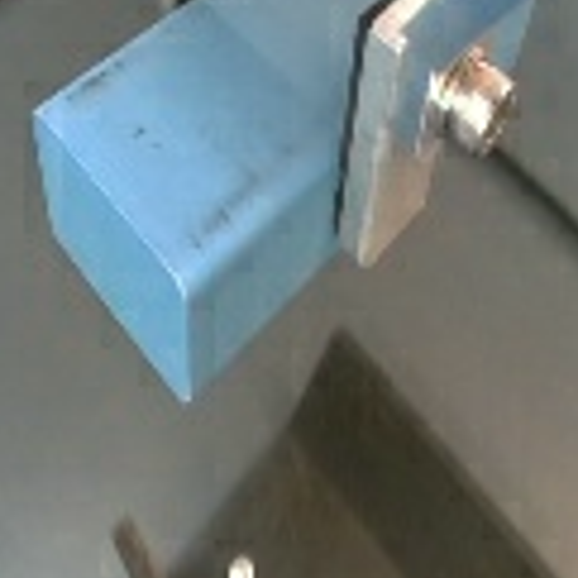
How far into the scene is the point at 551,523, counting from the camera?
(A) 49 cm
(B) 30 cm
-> B
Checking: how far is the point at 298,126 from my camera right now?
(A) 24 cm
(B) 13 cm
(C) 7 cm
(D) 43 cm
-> B
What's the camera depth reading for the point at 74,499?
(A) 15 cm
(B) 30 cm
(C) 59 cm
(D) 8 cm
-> B
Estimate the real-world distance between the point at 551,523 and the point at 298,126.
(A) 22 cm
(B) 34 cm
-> A
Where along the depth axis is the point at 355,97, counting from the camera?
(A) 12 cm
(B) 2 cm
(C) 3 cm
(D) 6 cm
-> A
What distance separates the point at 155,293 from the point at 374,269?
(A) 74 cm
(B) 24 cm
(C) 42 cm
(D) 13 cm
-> B
